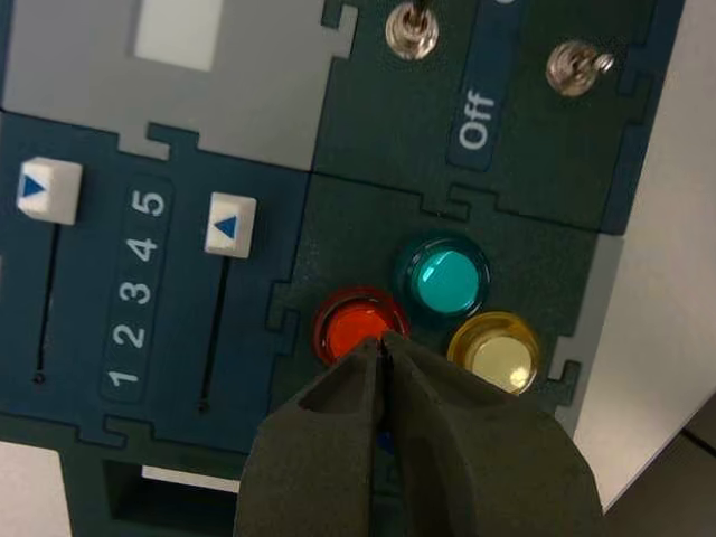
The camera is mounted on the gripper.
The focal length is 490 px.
Depth estimate for the red button at (351, 321), please.
Answer:
6.1 in or so.
What's the distance to pixel (233, 416) from the camera position?
Answer:
Roughly 6.5 in from the viewpoint.
Would you say pixel (630, 243) is behind pixel (201, 48), depth-wise, from the camera's view?
Answer:
Yes
how far away is pixel (630, 243) from the red button at (351, 321)
Answer:
I'd say 6.8 in.
